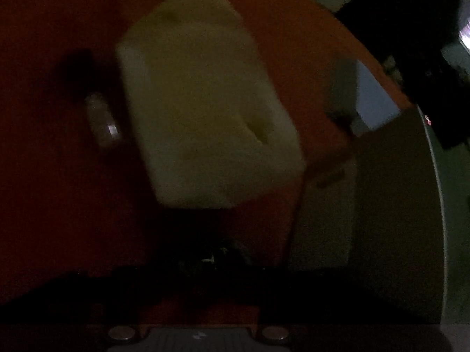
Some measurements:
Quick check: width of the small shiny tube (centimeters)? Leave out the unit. 2.0
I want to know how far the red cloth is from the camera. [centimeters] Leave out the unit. 15.7
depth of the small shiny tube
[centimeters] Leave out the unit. 18.1
